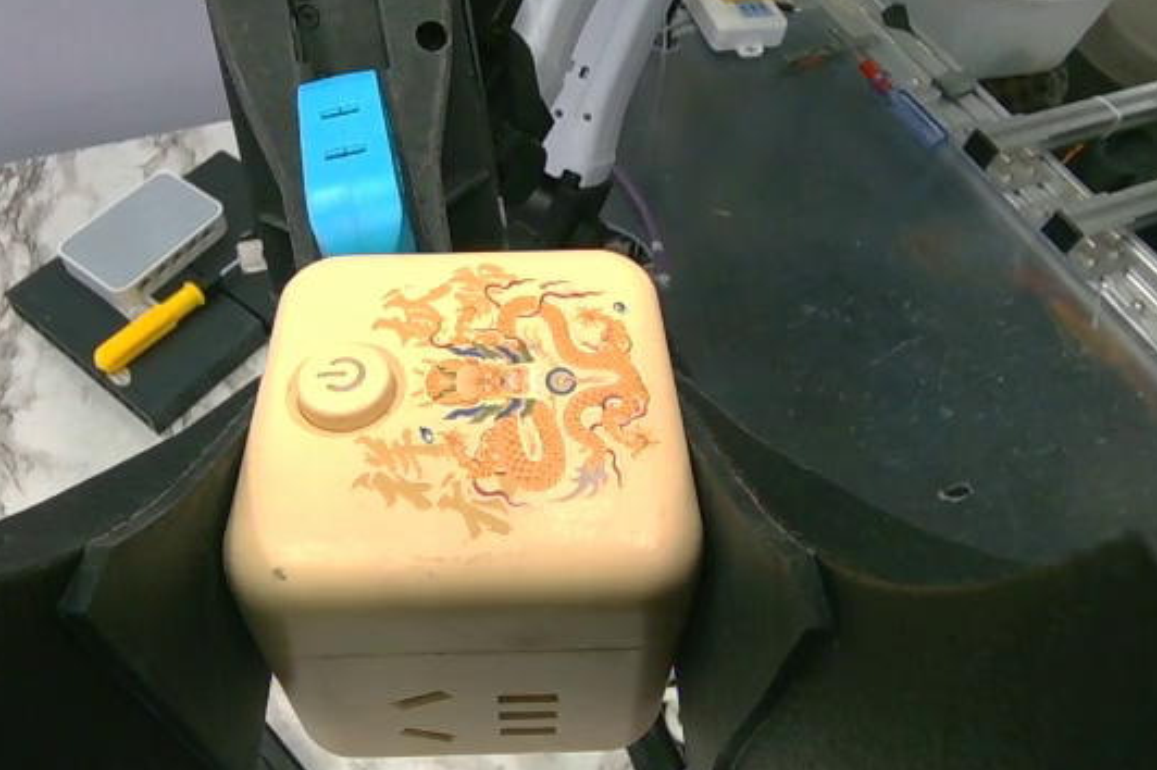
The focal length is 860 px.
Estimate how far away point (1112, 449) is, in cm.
63.1
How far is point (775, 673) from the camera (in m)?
0.076
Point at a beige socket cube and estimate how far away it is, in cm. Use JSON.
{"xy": [462, 547], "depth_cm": 9.5}
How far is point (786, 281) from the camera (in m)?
0.701
